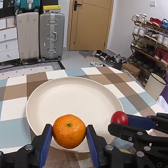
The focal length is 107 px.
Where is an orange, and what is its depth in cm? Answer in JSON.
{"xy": [69, 134], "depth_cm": 10.7}
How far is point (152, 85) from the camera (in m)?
0.901
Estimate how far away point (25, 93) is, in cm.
26.1
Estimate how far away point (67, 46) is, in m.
1.934
